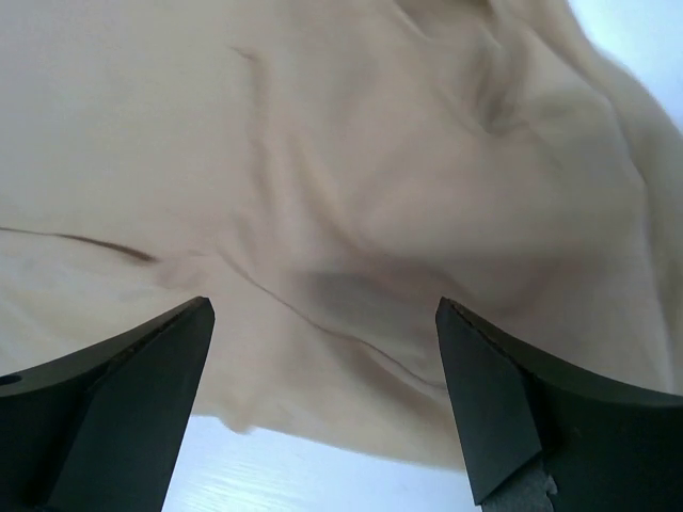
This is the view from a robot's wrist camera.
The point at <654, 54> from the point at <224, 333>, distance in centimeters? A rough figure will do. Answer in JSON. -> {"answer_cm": 24}
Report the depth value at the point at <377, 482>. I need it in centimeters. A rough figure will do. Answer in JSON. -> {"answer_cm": 25}
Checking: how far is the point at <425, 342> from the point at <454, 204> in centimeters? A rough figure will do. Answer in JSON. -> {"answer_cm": 7}
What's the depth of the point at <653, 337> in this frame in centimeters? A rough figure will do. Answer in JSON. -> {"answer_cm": 17}
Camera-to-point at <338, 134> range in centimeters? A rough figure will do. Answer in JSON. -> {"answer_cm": 20}
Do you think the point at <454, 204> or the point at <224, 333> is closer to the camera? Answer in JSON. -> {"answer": "point at <454, 204>"}
